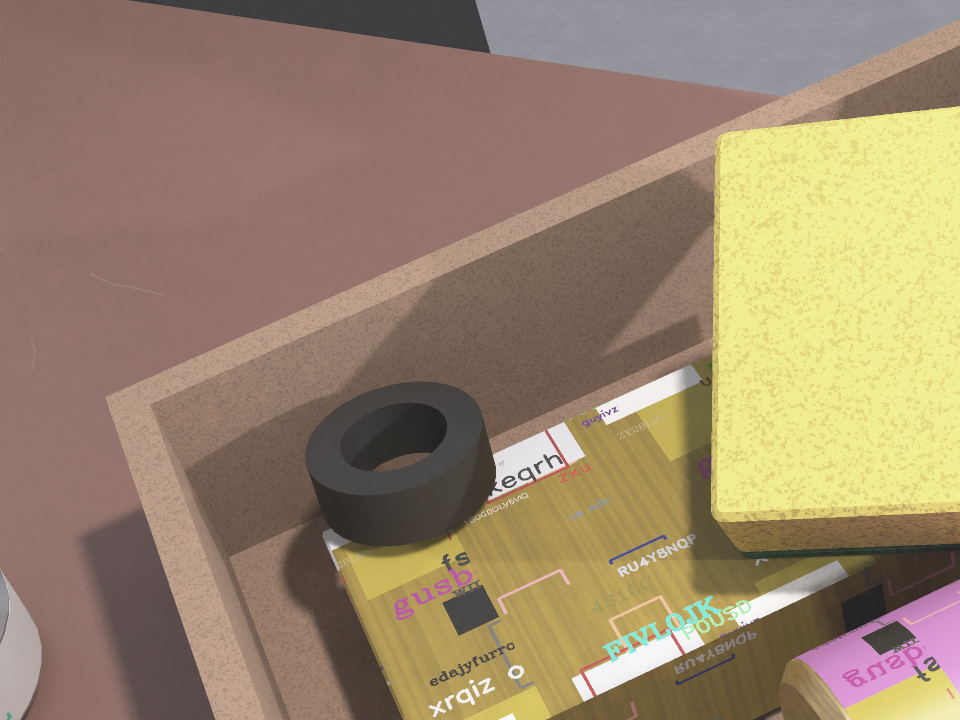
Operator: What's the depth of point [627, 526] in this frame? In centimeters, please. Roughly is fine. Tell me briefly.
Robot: I'd say 54 centimeters.
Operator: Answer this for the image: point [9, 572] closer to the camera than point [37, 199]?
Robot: Yes
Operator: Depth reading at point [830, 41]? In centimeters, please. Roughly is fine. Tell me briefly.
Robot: Approximately 226 centimeters.
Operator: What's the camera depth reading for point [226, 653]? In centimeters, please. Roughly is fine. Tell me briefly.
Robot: Around 50 centimeters.
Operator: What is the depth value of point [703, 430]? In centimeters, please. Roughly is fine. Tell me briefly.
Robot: Somewhere near 56 centimeters.
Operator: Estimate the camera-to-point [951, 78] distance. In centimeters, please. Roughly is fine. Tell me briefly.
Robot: About 61 centimeters from the camera.
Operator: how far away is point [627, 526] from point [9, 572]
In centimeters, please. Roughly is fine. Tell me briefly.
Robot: Around 23 centimeters.
